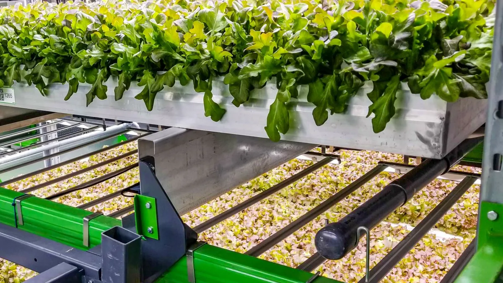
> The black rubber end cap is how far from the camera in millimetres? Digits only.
927
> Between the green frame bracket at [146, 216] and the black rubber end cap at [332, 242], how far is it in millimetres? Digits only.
400
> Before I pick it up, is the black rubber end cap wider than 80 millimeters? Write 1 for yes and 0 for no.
0
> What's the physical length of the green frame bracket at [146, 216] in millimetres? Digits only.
81
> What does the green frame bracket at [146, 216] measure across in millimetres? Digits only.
41
